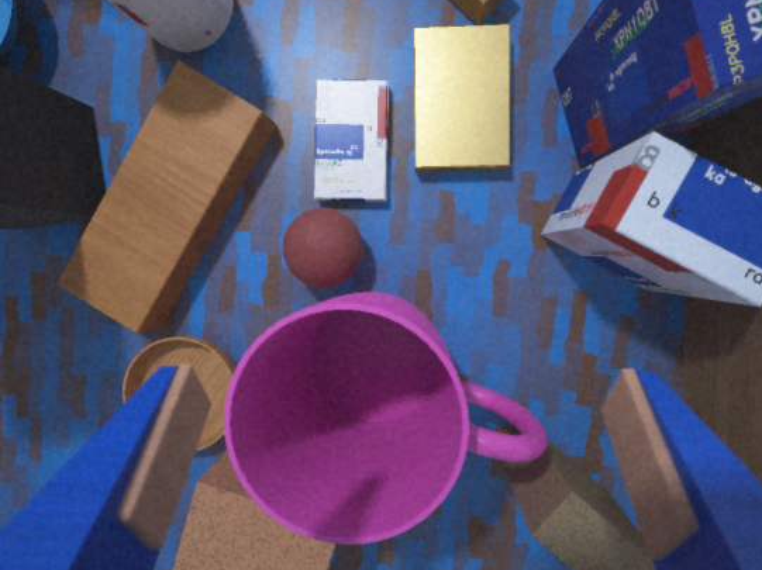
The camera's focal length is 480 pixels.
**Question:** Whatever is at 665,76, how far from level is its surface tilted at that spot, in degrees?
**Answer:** 90 deg

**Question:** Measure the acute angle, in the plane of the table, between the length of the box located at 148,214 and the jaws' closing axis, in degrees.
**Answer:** 59 deg

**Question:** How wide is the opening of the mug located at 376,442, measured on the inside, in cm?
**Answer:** 8.2 cm

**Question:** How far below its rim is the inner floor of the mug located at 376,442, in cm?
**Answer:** 10.6 cm

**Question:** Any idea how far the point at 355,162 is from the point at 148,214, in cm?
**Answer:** 11.4 cm

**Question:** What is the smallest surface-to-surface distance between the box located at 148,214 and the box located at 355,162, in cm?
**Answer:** 2.4 cm

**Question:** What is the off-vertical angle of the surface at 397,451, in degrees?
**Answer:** 3 deg

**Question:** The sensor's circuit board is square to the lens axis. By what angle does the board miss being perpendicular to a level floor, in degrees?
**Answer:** 84 deg

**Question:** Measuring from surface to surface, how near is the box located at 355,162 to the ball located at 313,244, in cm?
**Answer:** 0.8 cm

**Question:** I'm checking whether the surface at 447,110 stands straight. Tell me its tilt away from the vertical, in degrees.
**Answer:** 90 deg

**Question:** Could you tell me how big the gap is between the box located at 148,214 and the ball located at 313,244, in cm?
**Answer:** 4.1 cm

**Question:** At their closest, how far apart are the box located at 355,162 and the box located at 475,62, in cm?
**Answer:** 1.4 cm

